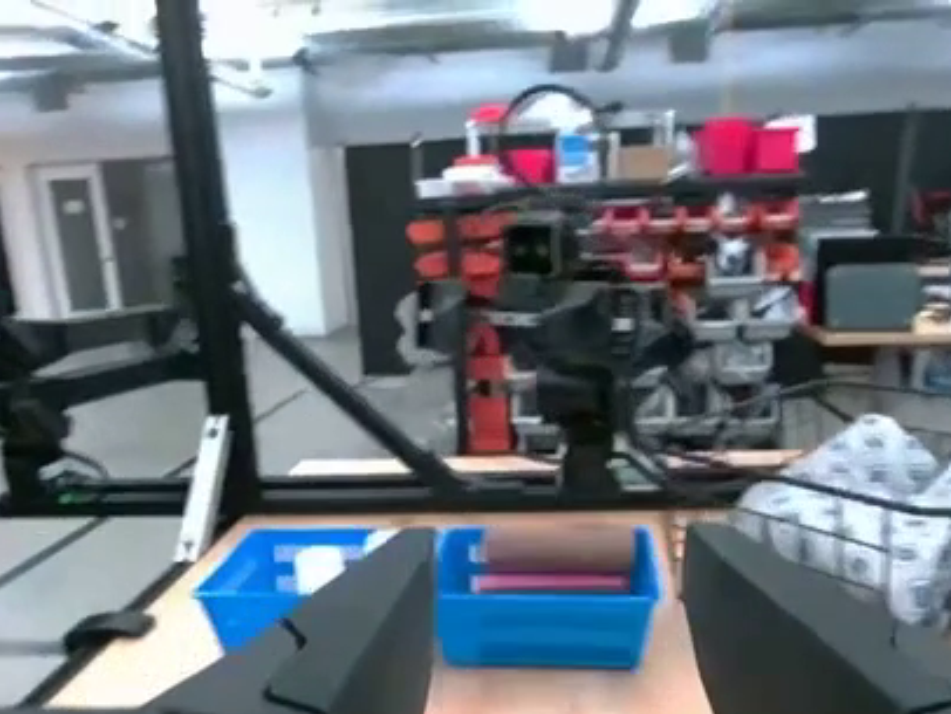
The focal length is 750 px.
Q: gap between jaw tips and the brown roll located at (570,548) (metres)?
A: ~0.426 metres
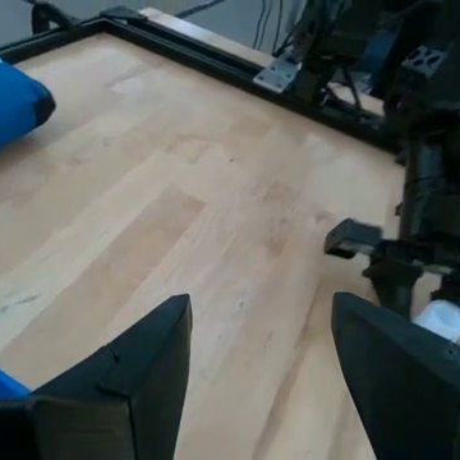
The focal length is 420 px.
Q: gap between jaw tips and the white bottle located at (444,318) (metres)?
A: ~0.296 metres
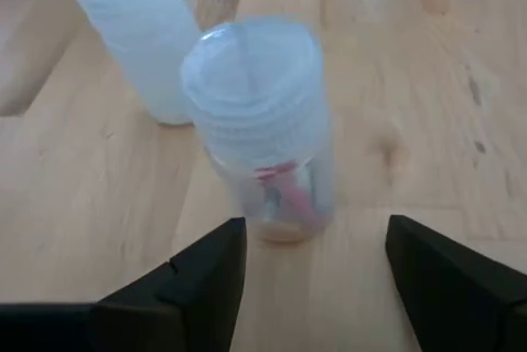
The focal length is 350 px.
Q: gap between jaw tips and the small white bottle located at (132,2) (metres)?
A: ~0.090 metres
